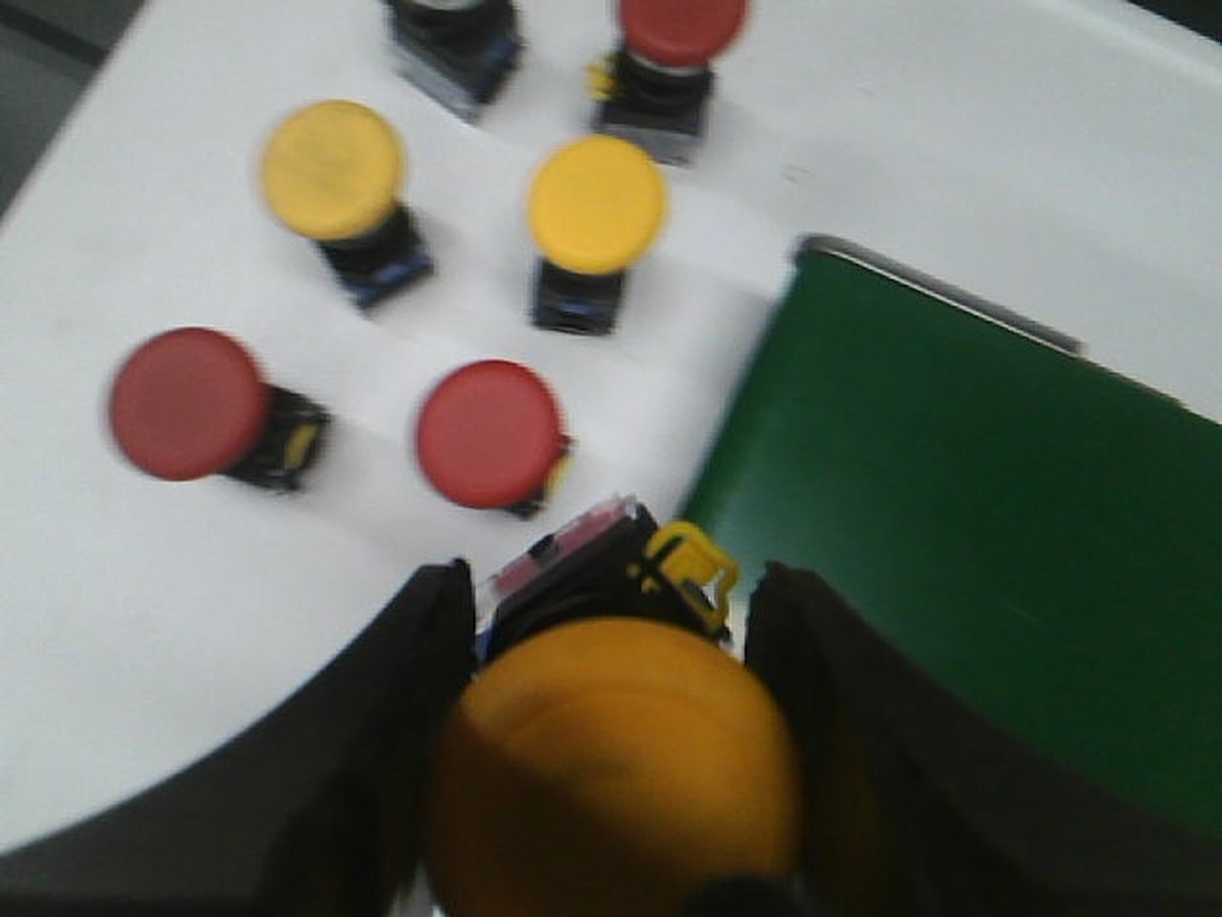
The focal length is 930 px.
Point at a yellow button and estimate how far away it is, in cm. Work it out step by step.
Position in the image: (596, 209)
Edge pixels: (597, 136), (597, 274)
Size in the image = 274 - 136 = 138 px
Actual size ≈ 3.7 cm
Distance = focal length · actual size / size in the image = 930 · 3.7 / 138 = 24.9 cm
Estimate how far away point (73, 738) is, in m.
0.285
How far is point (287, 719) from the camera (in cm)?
8.2
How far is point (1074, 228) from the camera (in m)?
0.334
